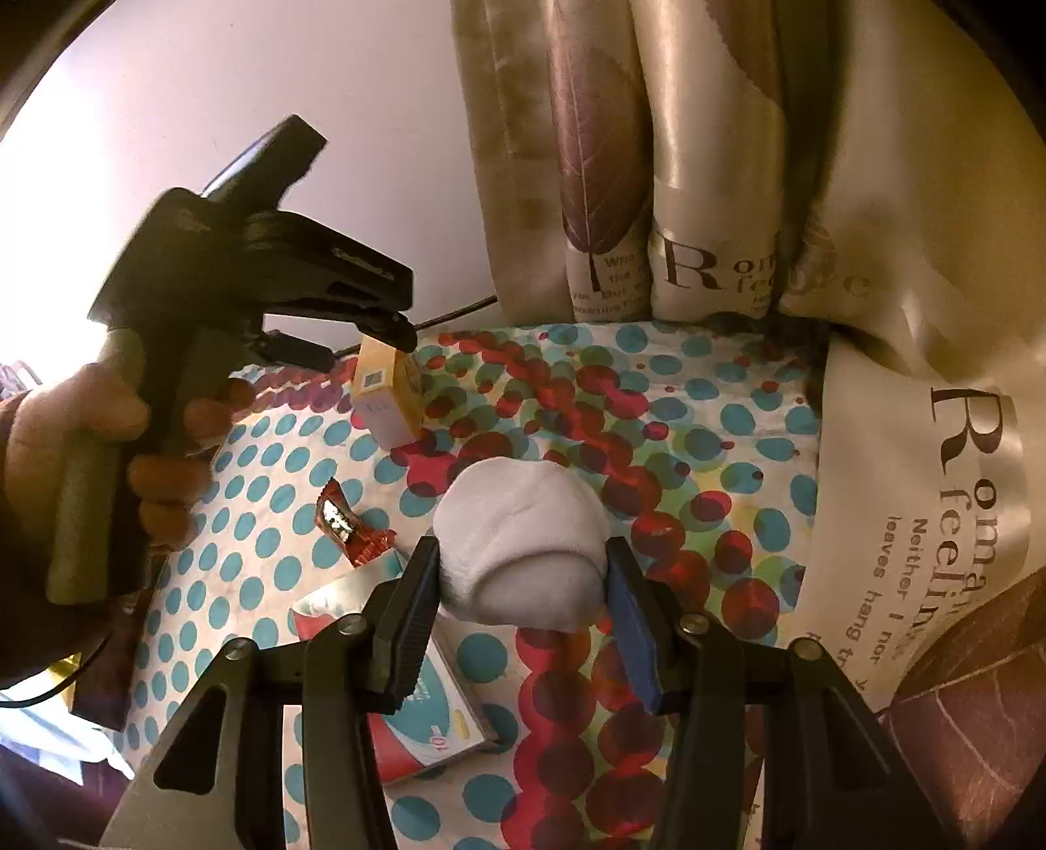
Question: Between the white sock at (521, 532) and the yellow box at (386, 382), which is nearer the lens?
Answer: The white sock

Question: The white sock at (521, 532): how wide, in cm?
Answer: Around 4.9 cm

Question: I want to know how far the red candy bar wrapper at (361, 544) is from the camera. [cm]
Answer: Around 20.2 cm

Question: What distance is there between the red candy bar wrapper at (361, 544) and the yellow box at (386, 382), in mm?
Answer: Around 95 mm

